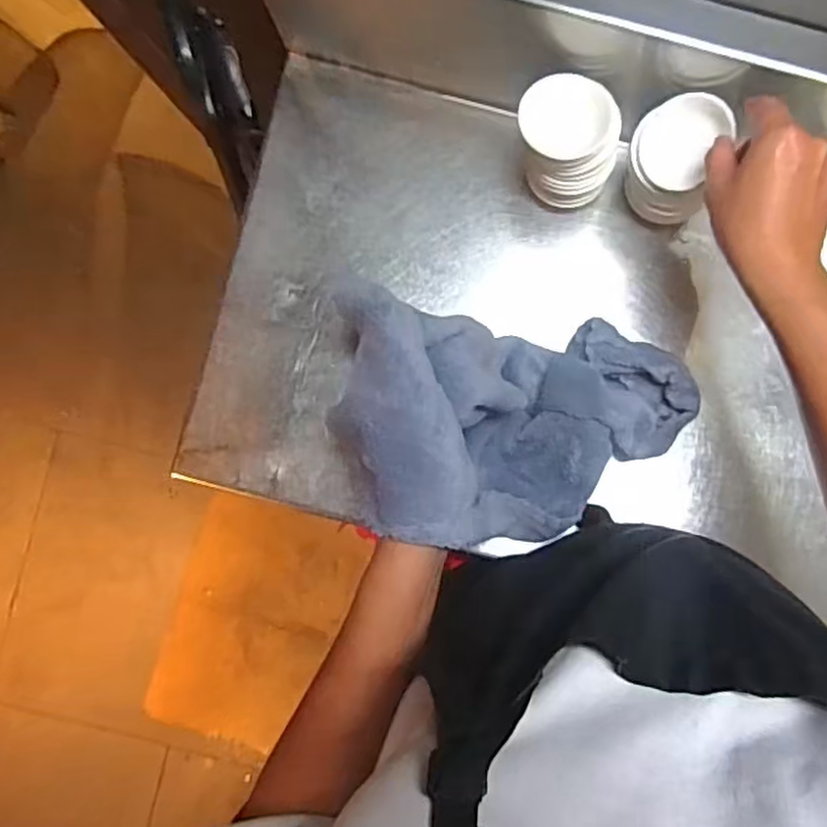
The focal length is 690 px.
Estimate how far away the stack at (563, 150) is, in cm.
58.9
